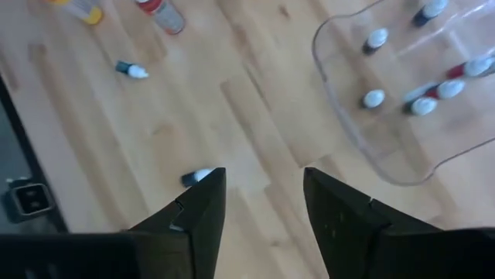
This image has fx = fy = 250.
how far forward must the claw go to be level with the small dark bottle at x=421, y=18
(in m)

About 0.243 meters.

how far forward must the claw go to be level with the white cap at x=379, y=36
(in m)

About 0.212 meters.

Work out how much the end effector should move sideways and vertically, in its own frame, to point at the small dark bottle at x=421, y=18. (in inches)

Shift 8.1 inches right and 3.3 inches up.

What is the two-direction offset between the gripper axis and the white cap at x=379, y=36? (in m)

Go 0.141 meters right and 0.064 meters up.

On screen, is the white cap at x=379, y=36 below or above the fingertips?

The white cap at x=379, y=36 appears above the fingertips in the frame.

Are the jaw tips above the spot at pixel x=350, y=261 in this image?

Yes.

